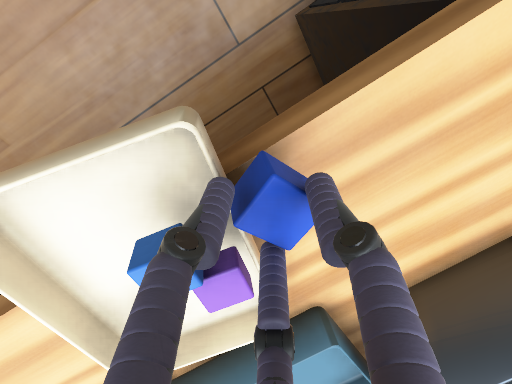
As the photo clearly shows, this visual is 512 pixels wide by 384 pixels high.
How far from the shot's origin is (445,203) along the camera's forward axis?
9.41 inches

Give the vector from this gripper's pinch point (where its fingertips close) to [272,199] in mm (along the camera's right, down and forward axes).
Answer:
(1, -11, -2)

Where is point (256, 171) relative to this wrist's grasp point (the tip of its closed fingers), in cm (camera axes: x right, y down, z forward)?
(-0.7, -2.5, 0.7)

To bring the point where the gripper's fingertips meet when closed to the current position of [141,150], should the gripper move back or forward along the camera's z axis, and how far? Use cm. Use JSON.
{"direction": "forward", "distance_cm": 3.5}

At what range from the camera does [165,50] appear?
0.777 m

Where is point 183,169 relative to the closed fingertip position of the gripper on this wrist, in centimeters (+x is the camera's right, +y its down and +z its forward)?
(-5.4, -2.9, 4.7)

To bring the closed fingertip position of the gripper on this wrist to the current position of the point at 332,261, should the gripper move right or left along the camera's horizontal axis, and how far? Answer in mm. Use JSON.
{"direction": "right", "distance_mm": 19}

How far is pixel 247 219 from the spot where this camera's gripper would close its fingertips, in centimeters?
1.1

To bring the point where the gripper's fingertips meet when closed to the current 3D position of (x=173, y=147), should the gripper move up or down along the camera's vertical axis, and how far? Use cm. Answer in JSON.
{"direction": "up", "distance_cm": 4.2}

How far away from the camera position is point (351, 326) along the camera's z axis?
31.9cm

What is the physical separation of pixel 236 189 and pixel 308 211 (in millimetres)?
41

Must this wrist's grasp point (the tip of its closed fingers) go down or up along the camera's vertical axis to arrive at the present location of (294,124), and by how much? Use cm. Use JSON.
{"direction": "up", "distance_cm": 6.1}

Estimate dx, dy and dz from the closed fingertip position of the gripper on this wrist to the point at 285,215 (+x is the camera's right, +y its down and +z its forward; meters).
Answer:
(0.008, -0.003, 0.004)

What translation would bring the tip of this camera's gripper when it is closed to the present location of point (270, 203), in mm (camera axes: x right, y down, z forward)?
(0, -9, -1)

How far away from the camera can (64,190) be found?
169mm

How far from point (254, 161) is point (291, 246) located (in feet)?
0.163

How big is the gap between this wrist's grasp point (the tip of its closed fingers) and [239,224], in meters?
0.015

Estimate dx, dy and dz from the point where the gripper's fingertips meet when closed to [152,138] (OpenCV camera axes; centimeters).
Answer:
(-6.9, -4.7, 3.3)

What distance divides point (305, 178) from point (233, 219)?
0.048 m

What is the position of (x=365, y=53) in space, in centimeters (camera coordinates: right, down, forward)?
(21.6, -27.3, 53.4)
